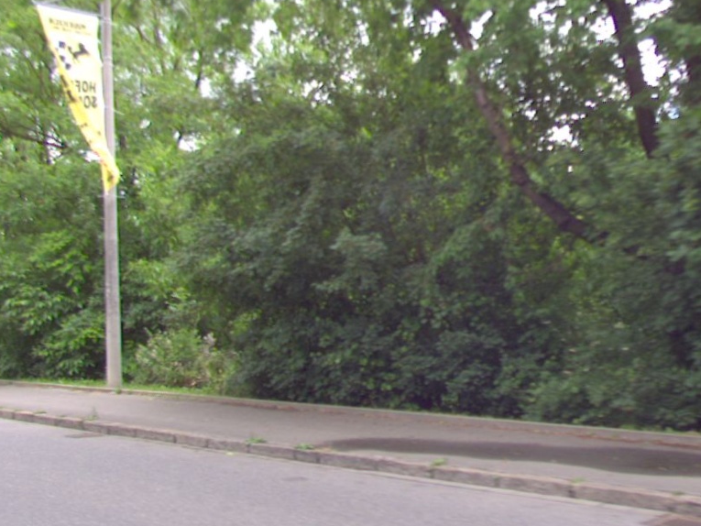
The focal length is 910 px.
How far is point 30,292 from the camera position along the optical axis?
2289 centimetres

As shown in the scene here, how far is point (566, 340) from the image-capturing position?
1271 cm

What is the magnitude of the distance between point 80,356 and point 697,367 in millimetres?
15574

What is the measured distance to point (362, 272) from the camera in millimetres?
13062

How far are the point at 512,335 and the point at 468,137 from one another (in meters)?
3.19

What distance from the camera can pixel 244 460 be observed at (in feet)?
34.3

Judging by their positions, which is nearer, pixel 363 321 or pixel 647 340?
pixel 647 340

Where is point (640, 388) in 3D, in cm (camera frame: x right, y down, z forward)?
(362, 152, 1105)

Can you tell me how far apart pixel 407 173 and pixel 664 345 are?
512 cm

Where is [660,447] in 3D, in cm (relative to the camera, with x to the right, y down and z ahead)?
(324, 188, 921)

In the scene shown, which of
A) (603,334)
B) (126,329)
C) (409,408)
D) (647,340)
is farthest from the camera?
(126,329)

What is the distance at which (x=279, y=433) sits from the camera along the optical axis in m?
11.7

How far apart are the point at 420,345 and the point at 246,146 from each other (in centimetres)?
374

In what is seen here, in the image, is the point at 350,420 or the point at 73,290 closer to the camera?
the point at 350,420

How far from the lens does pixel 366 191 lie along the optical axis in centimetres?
1308

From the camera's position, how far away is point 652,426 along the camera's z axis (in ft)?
34.8

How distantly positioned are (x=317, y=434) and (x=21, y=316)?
15085 millimetres

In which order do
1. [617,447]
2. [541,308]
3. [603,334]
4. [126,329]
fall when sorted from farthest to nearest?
[126,329] > [541,308] > [603,334] > [617,447]

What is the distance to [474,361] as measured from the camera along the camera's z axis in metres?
12.9

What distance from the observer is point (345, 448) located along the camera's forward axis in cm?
1019

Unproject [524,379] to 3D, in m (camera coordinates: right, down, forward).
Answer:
(2.40, 1.57, 12.38)

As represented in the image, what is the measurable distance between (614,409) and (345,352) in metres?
4.57

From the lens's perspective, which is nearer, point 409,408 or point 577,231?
point 577,231
